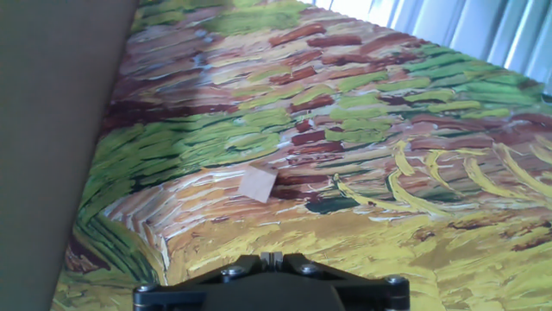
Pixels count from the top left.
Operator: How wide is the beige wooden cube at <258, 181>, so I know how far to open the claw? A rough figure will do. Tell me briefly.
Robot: 0.03 m, roughly.
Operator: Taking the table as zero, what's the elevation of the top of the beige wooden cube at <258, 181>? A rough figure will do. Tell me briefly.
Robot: It reaches 0.03 m.
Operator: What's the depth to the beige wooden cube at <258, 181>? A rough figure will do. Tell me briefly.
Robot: Depth: 0.38 m.
